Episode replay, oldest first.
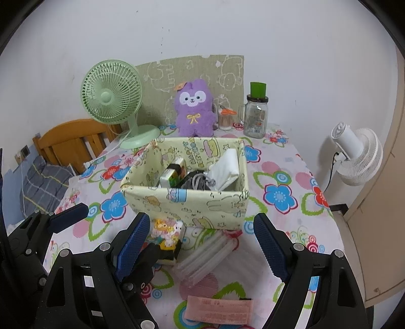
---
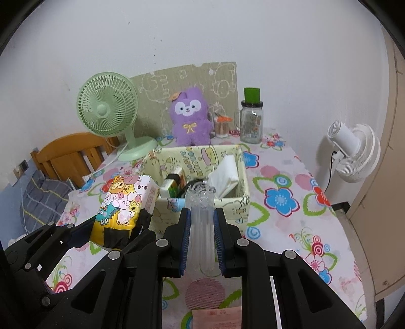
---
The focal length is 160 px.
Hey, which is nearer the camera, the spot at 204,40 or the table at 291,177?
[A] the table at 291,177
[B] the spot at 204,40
[A]
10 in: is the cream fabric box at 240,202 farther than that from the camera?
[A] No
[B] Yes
[A]
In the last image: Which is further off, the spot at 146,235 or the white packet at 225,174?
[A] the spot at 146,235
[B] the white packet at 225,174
[B]
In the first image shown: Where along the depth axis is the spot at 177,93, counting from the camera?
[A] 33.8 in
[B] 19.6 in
[B]
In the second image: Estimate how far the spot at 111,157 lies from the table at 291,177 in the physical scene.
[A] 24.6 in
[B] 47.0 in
[A]
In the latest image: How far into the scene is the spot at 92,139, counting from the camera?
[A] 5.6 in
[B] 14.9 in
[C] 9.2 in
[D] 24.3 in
[D]
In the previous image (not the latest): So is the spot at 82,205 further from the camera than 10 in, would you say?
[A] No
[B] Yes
[A]
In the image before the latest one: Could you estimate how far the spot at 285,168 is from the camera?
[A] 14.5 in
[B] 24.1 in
[A]
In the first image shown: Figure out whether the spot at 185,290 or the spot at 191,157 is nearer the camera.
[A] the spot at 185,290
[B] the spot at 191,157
[A]
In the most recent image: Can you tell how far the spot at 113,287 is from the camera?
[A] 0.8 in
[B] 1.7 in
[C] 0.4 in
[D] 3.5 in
[B]
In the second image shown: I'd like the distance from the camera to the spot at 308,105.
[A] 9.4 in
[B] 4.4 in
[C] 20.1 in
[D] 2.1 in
[C]
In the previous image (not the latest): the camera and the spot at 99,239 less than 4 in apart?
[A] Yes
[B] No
[B]
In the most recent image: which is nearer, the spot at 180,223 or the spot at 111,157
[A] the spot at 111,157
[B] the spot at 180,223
[B]
